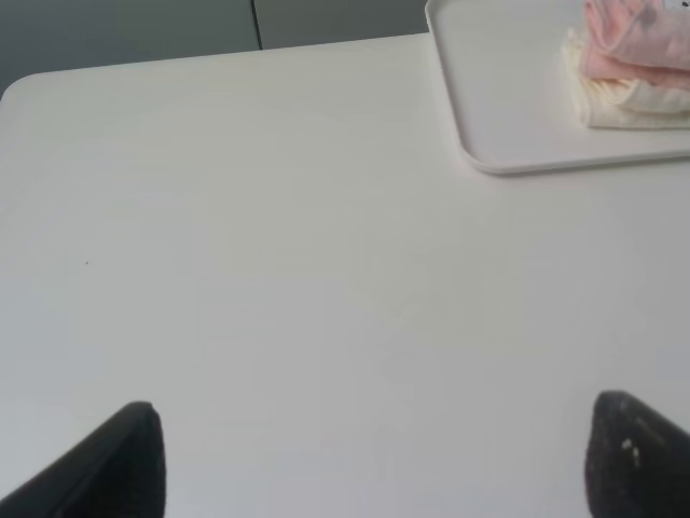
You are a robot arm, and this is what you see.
Next, the distance between the spot at pixel (297,206) and the spot at pixel (453,251). (Unit: cm)
13 cm.
is the tray located at (496,108) nearer to camera compared to the spot at pixel (644,368)
Yes or no?
No.
What's the camera depth reading for the spot at pixel (453,251)? (Unit: cm)
48 cm.
